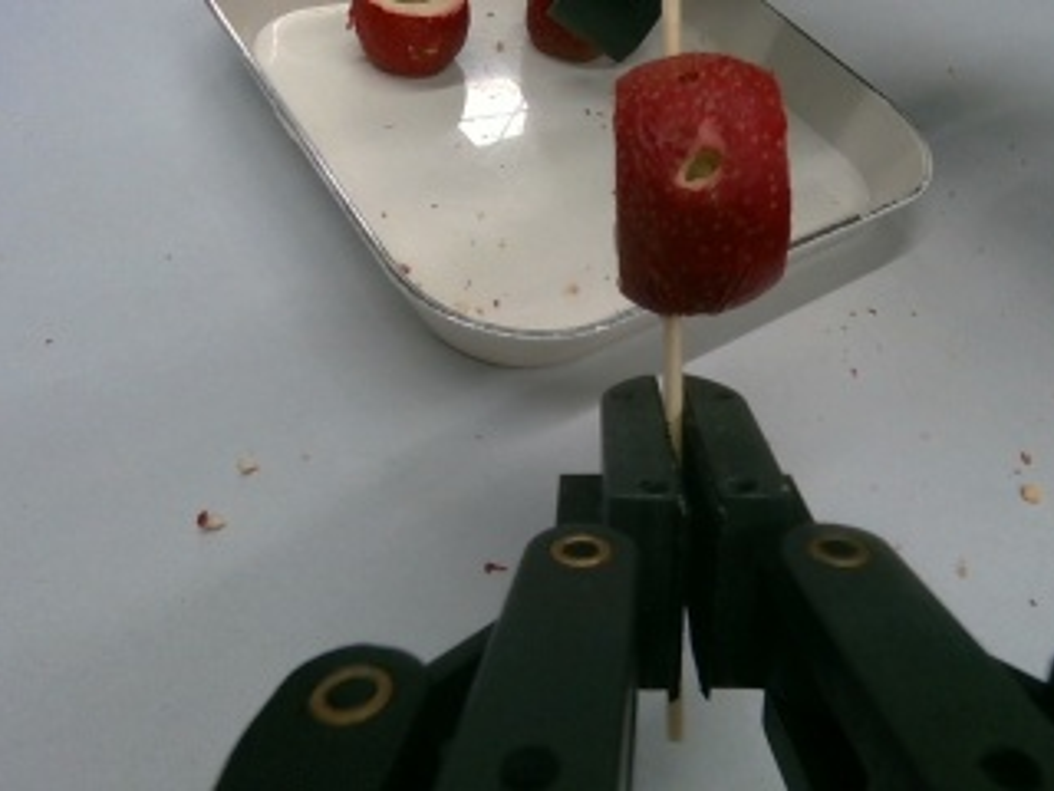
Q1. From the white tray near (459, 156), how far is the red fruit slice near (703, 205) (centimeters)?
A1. 11.4

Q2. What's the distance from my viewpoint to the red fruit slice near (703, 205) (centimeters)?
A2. 7.5

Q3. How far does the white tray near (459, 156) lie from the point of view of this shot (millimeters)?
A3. 173

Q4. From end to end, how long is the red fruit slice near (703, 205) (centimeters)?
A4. 2.8

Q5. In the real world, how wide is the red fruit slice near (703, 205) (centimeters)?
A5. 1.9

